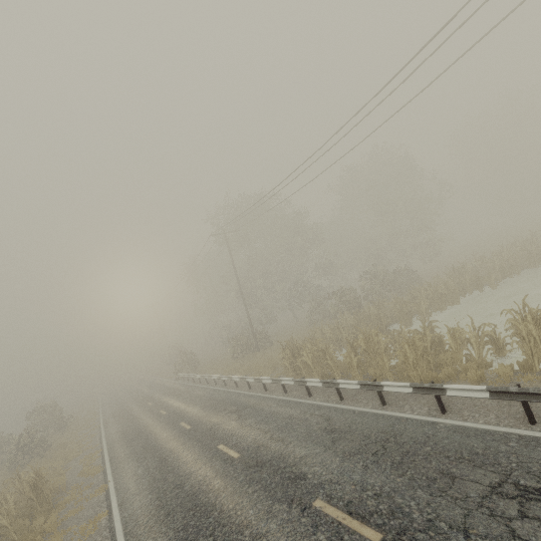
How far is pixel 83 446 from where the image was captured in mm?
20722

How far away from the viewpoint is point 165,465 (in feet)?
37.8

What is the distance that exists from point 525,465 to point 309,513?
4011 millimetres

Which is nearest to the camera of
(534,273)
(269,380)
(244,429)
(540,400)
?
(540,400)

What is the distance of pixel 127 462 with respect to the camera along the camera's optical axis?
13714 millimetres

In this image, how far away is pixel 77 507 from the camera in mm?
11621

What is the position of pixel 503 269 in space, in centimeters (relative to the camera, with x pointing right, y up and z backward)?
(1569, 0, -2155)

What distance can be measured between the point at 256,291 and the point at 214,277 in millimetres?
16198

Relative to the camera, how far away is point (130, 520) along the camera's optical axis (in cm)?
883

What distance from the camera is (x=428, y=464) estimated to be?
627 centimetres

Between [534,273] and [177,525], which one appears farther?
[534,273]

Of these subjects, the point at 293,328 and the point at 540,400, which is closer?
the point at 540,400

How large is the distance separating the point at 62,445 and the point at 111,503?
15.1 meters

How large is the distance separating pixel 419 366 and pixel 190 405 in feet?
47.0

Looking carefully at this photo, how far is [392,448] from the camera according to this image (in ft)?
23.8

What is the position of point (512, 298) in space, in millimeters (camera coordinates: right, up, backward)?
(13436, -1600, -17688)

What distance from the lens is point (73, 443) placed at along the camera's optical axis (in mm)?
23156

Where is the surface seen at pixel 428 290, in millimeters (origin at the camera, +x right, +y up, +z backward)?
(10144, -1336, -20410)

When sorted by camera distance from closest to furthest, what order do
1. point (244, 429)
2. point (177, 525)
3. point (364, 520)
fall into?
1. point (364, 520)
2. point (177, 525)
3. point (244, 429)

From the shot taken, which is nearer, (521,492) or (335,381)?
(521,492)
